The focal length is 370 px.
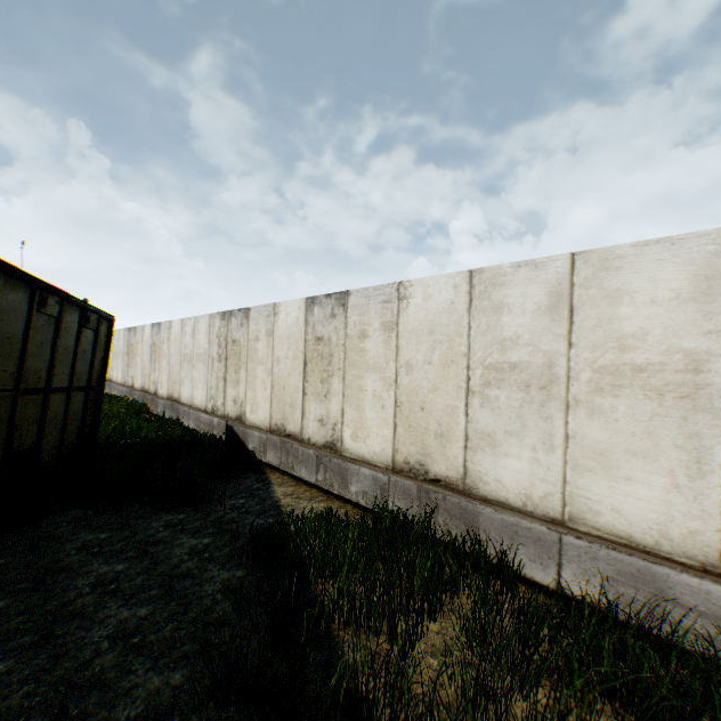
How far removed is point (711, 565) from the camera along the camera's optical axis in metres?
3.09

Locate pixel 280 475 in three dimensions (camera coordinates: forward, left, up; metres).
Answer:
(7.96, 1.75, -2.50)

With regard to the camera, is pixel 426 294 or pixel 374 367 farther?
pixel 374 367

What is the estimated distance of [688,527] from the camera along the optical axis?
3198 millimetres

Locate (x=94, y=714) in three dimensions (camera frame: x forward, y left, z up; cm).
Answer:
(256, 186, -247)

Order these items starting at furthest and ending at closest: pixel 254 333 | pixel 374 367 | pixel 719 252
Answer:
pixel 254 333 → pixel 374 367 → pixel 719 252

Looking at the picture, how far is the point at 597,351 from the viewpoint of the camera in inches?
147

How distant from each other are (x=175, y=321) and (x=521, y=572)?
13.0 metres

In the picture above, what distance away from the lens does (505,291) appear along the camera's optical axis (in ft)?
14.6

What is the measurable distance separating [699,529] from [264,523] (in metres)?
5.17

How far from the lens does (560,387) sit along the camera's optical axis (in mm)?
3972

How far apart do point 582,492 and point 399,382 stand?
2690 mm

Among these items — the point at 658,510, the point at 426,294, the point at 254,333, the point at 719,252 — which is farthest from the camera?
the point at 254,333

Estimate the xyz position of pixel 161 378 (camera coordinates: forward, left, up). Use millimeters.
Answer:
(14180, 7721, -684)

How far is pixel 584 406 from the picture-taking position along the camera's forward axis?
3.80 meters

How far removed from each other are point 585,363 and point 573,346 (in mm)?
218

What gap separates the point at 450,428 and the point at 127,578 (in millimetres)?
4208

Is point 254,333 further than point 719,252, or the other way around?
point 254,333

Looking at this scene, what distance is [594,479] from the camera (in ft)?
12.2

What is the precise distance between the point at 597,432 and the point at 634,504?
0.71m

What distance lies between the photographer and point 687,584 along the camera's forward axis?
3163 mm

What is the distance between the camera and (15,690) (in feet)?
8.91

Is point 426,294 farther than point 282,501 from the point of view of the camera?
No
